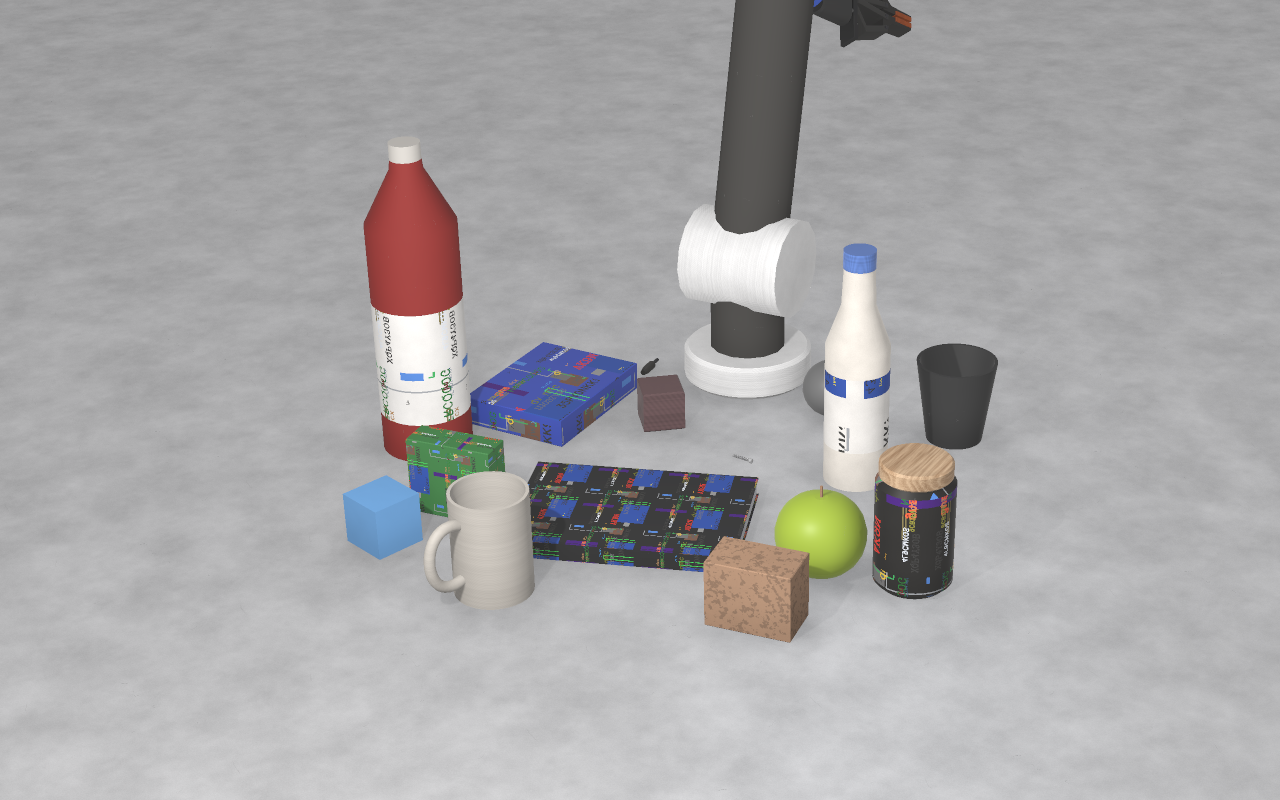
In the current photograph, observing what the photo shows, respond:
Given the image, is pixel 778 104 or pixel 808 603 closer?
pixel 808 603

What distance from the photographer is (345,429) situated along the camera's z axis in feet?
6.682

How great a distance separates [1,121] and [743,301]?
1392 mm

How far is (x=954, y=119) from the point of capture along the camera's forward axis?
9.282 feet

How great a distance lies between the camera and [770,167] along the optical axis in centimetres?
201.1

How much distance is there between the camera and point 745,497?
185.4 centimetres

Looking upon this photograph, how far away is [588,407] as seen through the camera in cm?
201.9

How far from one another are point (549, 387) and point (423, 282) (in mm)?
214

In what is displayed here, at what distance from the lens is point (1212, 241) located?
2.411 metres

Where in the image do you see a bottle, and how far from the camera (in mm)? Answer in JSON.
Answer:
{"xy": [856, 379], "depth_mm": 1843}

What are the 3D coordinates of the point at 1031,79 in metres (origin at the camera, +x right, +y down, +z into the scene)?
(0.573, -0.469, 2.979)

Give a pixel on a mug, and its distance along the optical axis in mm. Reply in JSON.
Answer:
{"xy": [486, 541], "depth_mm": 1699}

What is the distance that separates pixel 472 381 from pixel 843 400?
17.77 inches

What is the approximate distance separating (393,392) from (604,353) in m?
0.310

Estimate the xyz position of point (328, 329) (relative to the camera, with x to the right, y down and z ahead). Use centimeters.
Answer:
(-34.5, -7.8, 225.4)

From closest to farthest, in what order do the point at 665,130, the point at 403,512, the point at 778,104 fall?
1. the point at 403,512
2. the point at 778,104
3. the point at 665,130

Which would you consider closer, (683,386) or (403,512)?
(403,512)

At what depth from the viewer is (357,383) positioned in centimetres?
213.0

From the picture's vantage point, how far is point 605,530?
5.931 ft
